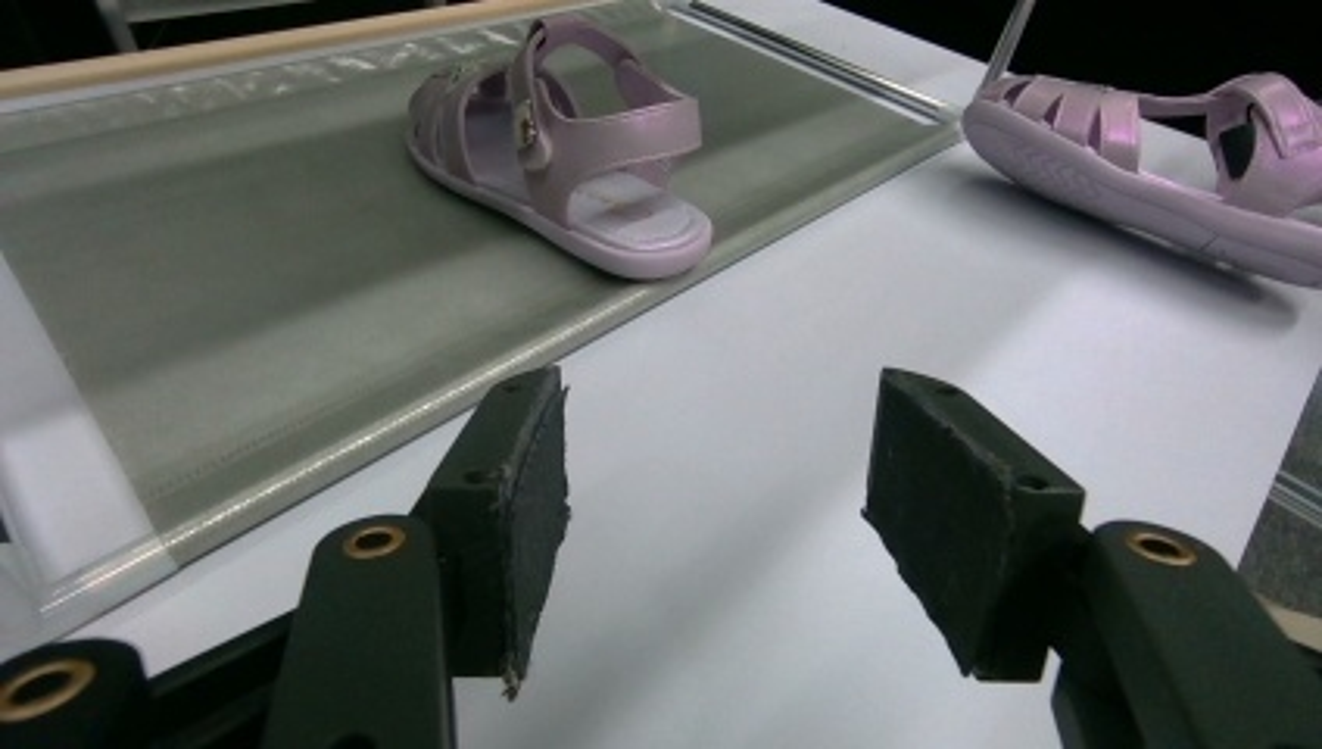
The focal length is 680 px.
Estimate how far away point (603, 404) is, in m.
0.225
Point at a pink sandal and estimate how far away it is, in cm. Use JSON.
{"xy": [565, 170], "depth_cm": 24.0}
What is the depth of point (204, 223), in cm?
26.7
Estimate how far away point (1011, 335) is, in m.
0.273
